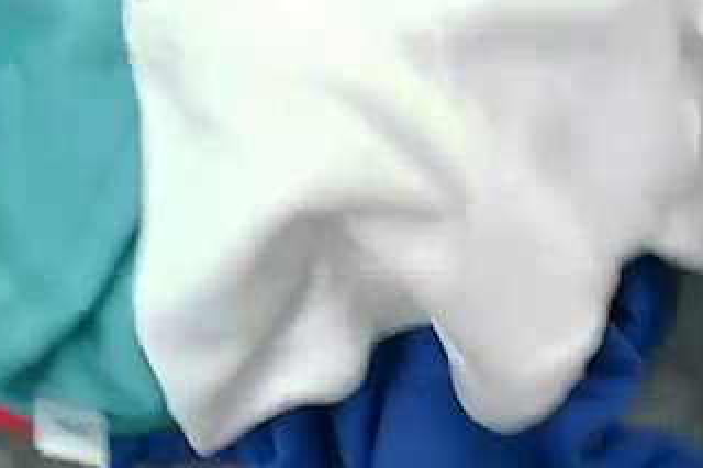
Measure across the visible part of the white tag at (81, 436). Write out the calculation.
Physical size ≈ 1.7 cm
Edges: (34, 424), (108, 444)
Apparent size = √((108 − 34)² + (444 − 424)²) = 77 px
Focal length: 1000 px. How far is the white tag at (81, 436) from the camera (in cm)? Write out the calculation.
Depth = focal length × physical size / apparent size = 1000 × 1.7 / 77 = 22.1 cm
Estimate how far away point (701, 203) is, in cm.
21.9
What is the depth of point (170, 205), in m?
0.20
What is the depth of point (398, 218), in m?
0.19
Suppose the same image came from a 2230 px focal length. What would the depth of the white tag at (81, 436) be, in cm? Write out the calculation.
Depth = focal length × physical size / apparent size = 2230 × 1.7 / 77 = 49.2 cm
